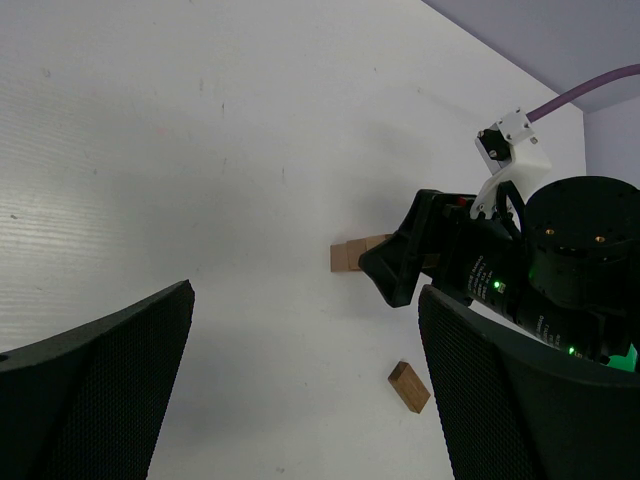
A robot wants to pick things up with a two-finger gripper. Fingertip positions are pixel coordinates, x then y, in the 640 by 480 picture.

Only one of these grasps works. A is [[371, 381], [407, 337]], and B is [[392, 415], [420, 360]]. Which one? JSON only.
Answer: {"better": "B", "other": "misses"}

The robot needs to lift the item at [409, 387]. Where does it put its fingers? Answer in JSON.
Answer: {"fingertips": [[395, 404], [418, 370]]}

